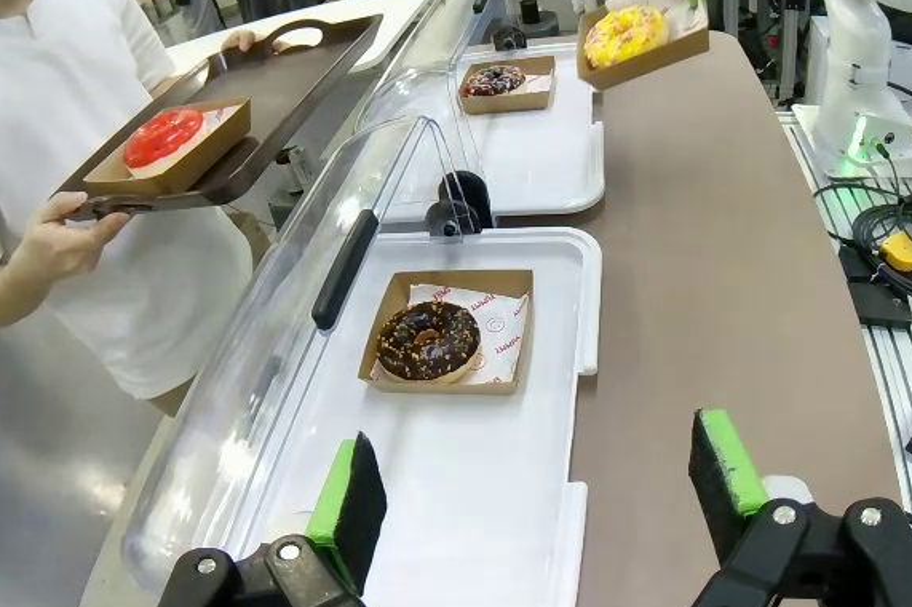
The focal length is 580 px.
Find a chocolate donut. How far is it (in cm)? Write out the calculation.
Location: (428, 341)
Opposite edges: (377, 342), (479, 342)
Size in pixels = 479 - 377 = 102 px
Real size ≈ 9.2 cm
Depth = focal length · real size / size in pixels = 580 · 9.2 / 102 = 52.3 cm
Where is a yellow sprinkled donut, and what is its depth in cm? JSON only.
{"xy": [628, 32], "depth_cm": 54.7}
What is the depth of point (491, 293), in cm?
56.1
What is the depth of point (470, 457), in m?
0.45
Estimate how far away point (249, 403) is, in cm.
31.4
